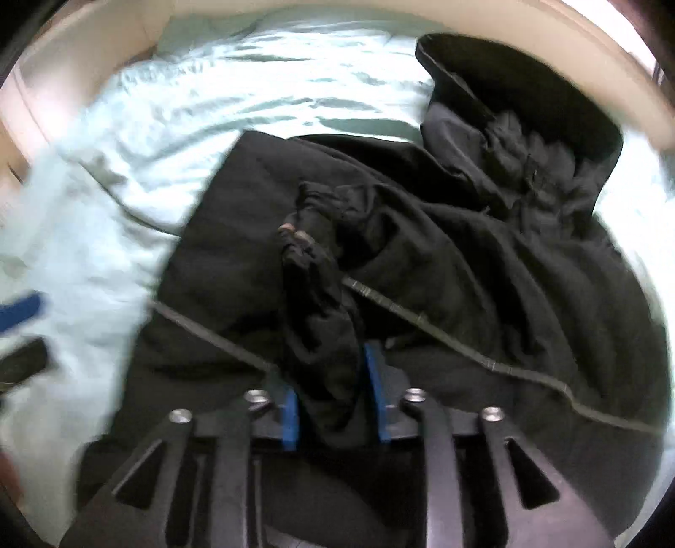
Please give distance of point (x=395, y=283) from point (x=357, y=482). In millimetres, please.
~99 millimetres
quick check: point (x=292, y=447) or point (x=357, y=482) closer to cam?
point (x=292, y=447)
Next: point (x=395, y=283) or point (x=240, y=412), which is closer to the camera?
point (x=240, y=412)
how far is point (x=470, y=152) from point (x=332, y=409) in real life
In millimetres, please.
~229 millimetres
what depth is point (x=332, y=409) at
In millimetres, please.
~90 millimetres
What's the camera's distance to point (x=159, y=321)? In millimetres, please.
~133 millimetres
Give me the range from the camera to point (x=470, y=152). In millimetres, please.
~192 millimetres
